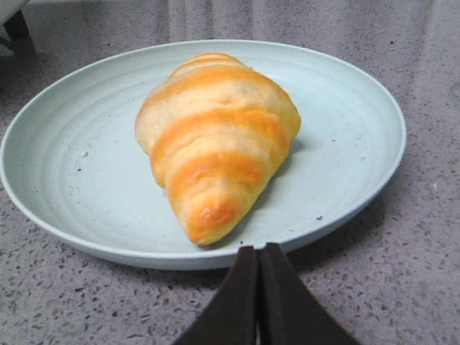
For the bread, the width is 7.6 centimeters.
Between the bread and the pale green plate, the one that comes first in depth is the bread.
The estimated distance from the bread at column 216, row 142 to the pale green plate at column 358, row 142 is 9.1 centimeters.
